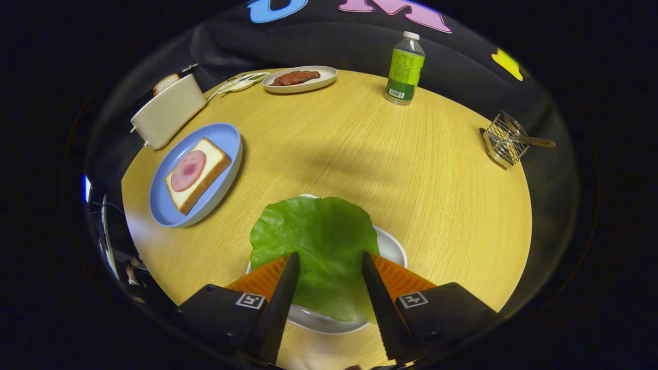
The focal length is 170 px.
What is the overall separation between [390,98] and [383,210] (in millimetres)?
283

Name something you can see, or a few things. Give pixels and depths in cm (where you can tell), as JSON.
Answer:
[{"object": "toaster", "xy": [167, 110]}, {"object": "blue plate", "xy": [226, 139], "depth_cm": 24.1}, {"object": "leafy greens", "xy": [314, 241], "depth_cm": 14.9}, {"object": "ham slice", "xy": [187, 170]}, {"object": "white tray", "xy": [393, 249], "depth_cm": 15.9}]

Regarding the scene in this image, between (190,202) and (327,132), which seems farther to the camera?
(327,132)

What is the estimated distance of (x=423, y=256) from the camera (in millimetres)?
159

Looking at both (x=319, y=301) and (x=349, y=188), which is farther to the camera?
(x=349, y=188)

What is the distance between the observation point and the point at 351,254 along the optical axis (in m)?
0.14

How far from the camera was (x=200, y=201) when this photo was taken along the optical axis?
18.9cm

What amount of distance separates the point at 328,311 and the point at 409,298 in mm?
83

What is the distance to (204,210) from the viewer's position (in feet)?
0.55

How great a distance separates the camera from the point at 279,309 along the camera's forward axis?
70 mm

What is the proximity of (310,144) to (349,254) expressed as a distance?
18.7 cm

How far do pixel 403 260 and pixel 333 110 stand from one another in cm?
30.3

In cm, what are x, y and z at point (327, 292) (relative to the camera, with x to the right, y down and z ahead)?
(-0.5, 10.0, 12.1)

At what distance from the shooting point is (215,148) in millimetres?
208

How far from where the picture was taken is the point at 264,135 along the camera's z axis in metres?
0.27

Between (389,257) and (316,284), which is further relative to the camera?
(389,257)

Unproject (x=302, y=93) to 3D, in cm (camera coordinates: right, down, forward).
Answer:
(-7.3, -26.5, 33.0)

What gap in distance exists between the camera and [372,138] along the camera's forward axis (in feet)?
0.82
